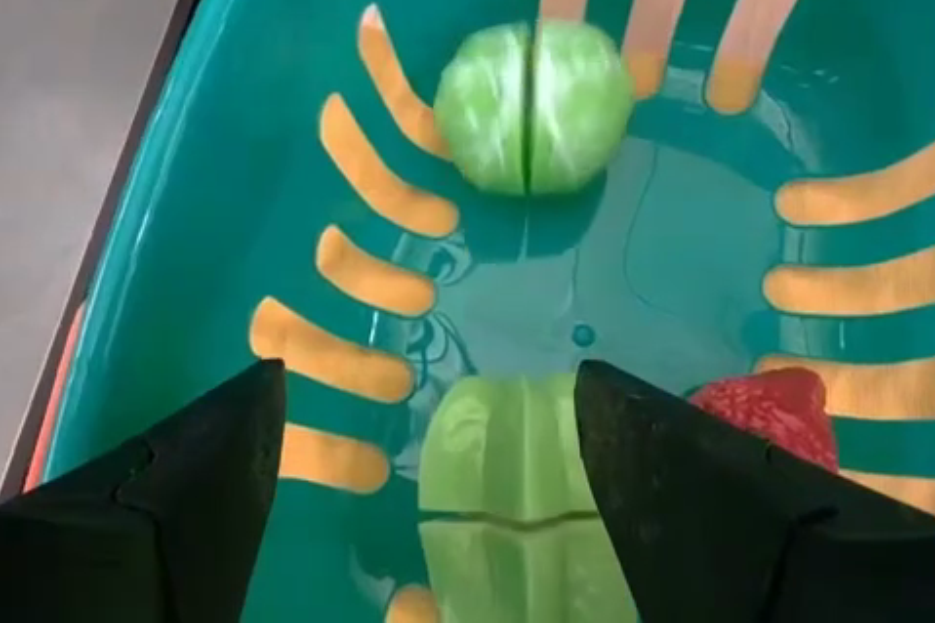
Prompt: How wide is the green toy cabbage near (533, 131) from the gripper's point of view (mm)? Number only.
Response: 51

